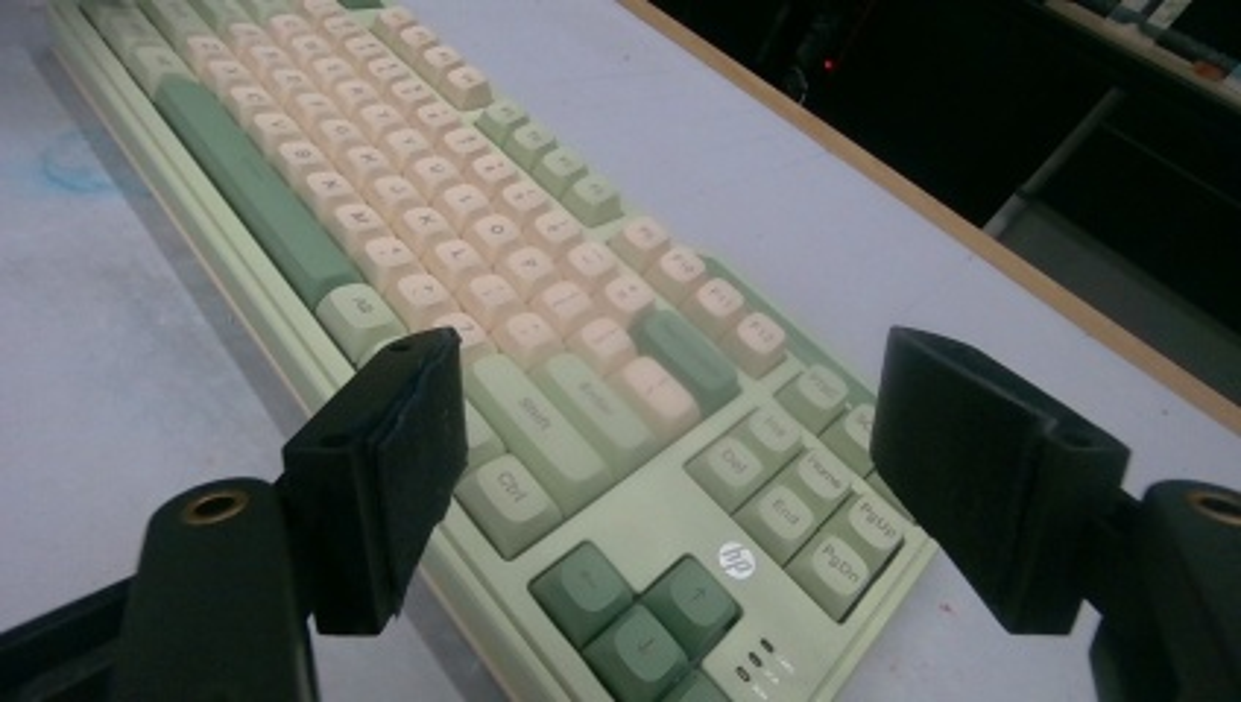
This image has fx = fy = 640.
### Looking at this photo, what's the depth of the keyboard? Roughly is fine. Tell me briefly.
Approximately 16 centimetres.

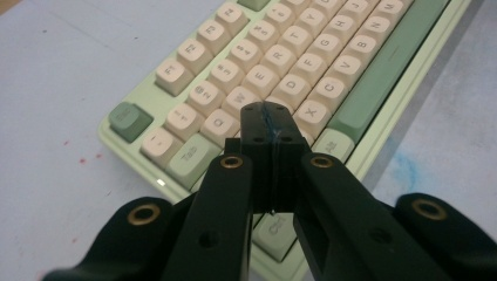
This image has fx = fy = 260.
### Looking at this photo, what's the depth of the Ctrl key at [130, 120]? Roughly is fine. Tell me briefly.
Approximately 14 centimetres.

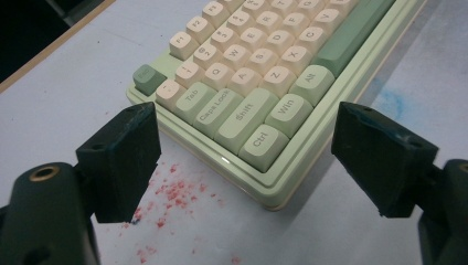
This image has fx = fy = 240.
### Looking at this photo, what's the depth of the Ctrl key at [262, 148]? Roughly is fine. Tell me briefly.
Approximately 12 centimetres.

